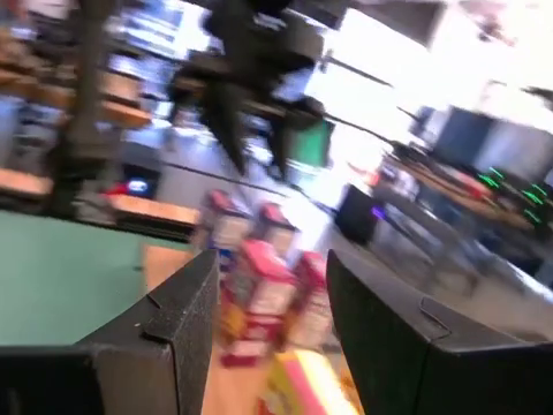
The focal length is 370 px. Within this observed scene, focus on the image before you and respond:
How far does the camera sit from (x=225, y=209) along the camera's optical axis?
19.06 inches

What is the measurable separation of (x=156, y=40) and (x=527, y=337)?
3835mm

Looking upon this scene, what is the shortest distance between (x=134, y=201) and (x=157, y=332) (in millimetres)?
735

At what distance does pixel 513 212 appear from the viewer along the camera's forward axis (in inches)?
138.53

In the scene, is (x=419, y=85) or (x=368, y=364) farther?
(x=419, y=85)

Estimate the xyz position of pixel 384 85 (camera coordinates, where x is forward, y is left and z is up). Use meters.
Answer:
(4.088, -1.146, 1.302)

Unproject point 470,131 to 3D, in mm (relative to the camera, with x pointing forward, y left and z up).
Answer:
(3752, -1871, 732)

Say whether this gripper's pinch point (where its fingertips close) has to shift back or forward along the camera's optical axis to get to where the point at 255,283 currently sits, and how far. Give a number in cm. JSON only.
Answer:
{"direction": "forward", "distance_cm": 27.8}

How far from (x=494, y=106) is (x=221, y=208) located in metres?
4.17

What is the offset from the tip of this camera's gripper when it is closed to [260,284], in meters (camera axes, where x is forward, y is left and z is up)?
(0.272, 0.018, -0.060)

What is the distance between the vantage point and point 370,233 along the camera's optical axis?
3.58 m

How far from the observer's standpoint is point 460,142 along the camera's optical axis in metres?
3.81

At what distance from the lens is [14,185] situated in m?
0.62

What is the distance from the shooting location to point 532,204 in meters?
3.54

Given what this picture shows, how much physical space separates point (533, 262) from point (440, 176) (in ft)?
3.93

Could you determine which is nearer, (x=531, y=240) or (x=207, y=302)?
(x=207, y=302)

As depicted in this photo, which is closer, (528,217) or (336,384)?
(336,384)

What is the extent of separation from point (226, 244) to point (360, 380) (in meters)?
0.42

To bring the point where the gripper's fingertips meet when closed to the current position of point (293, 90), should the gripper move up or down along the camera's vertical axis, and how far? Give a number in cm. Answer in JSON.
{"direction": "up", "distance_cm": 13.1}

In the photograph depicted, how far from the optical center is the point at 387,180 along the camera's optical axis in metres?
3.93

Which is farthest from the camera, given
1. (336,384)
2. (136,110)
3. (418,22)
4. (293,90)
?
(418,22)

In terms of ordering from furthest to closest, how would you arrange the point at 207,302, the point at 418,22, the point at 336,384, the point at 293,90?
the point at 418,22 > the point at 293,90 > the point at 336,384 > the point at 207,302

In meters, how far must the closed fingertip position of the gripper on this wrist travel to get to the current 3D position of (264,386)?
0.21

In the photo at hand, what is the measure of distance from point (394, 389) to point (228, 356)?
0.37 metres

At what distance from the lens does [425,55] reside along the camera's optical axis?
3.99 metres

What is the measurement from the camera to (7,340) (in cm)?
37.0

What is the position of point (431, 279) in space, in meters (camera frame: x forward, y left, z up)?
(3.357, -1.337, -0.624)
